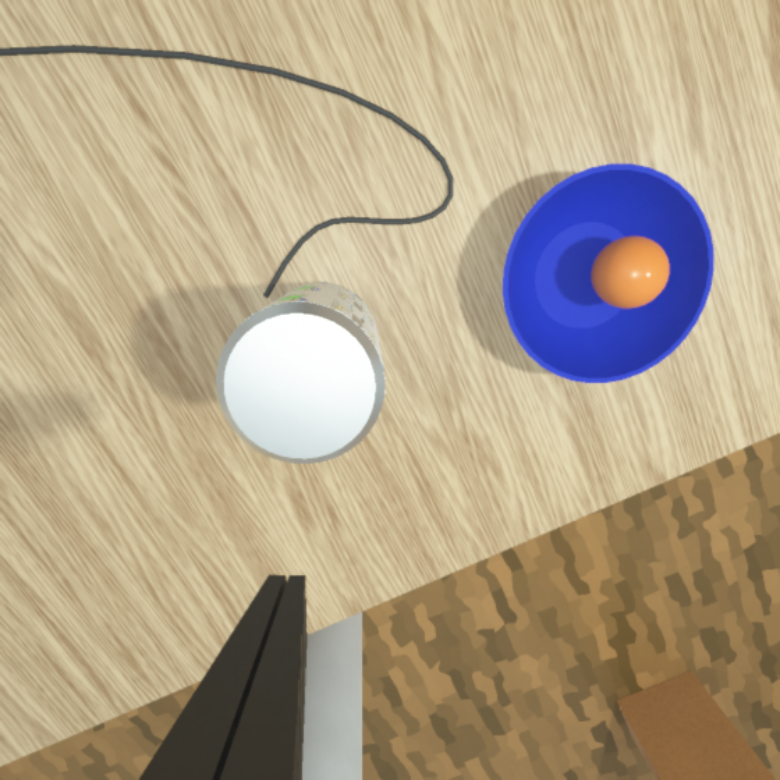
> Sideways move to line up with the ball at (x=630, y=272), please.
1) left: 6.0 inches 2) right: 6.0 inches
2) right: 6.0 inches
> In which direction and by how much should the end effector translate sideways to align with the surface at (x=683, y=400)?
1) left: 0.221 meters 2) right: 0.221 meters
2) right: 0.221 meters
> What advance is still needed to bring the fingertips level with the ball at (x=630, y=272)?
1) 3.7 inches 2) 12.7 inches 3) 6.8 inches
3) 6.8 inches
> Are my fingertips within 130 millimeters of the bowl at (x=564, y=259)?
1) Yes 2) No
2) No
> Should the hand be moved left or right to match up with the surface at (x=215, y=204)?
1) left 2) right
1) left
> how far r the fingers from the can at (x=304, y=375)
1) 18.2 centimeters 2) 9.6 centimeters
2) 9.6 centimeters
